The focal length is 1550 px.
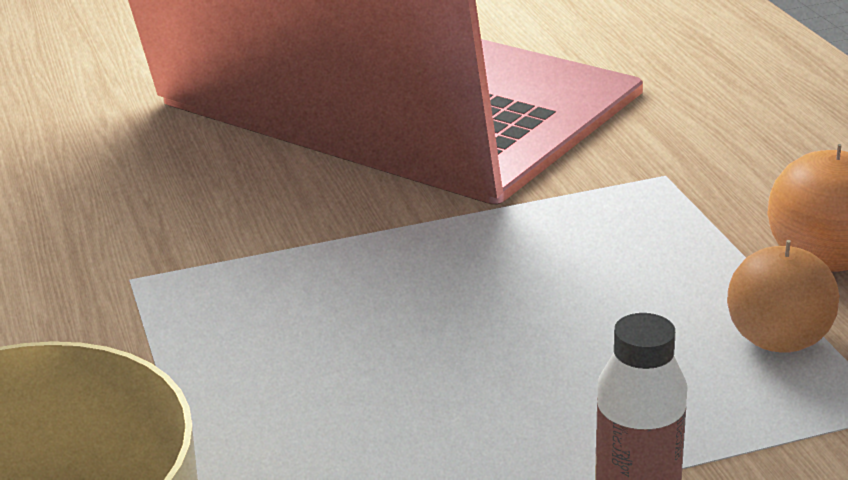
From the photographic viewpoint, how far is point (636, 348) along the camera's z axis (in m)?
0.752

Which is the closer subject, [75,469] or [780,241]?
[75,469]

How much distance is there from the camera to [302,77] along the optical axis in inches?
44.36

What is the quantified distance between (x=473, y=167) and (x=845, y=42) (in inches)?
79.13

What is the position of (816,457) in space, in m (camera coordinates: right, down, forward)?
(0.214, 0.118, 0.845)

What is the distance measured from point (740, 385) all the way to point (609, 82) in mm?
392

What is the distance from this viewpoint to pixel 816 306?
0.895 meters

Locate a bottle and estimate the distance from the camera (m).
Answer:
[641, 403], 0.760 m

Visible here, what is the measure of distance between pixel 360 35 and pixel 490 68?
8.78 inches

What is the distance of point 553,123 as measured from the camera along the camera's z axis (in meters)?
1.173

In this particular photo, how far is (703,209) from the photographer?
1.080 meters

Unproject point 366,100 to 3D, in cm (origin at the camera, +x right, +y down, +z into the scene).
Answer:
(-4.1, -9.9, 110.1)

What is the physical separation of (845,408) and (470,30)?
13.08 inches

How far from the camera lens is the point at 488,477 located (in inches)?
33.03

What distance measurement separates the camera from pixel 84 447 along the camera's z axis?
0.826 m

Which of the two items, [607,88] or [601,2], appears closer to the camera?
[607,88]

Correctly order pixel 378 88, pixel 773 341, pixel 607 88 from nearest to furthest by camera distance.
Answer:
pixel 773 341, pixel 378 88, pixel 607 88

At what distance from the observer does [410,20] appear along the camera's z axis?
1024mm
